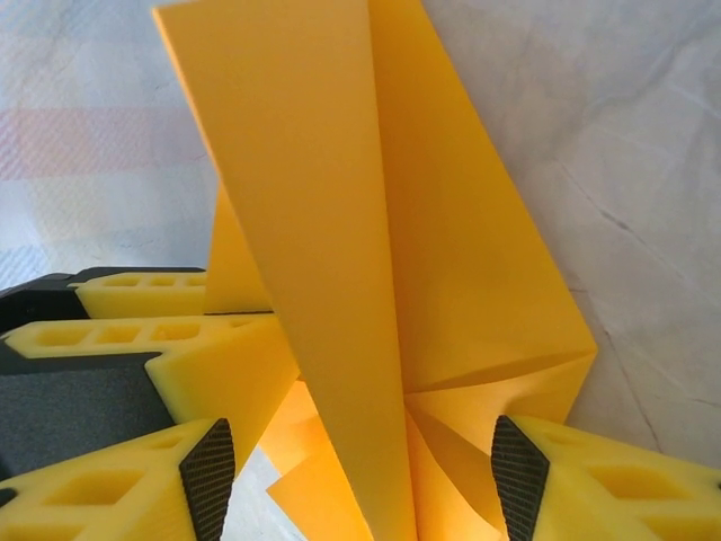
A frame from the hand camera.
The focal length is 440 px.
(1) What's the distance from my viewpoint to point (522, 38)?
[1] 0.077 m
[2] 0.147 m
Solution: 1
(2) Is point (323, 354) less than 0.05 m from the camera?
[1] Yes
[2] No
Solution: 2
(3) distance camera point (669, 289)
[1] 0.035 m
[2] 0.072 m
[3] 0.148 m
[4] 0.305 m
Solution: 2
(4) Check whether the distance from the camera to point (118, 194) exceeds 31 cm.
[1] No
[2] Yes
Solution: 1
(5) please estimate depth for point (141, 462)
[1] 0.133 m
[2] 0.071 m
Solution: 2
